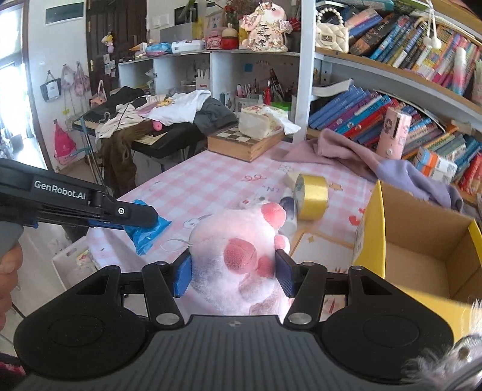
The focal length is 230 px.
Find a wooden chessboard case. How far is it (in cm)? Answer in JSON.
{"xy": [230, 143], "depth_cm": 60.9}
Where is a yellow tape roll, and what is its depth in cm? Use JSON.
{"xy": [310, 188], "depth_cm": 36.5}
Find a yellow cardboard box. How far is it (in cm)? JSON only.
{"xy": [424, 247], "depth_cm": 31.8}
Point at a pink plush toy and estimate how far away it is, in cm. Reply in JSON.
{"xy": [233, 246], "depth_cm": 12.4}
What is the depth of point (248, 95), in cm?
89.6
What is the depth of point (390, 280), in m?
0.30
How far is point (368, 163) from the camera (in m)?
0.53
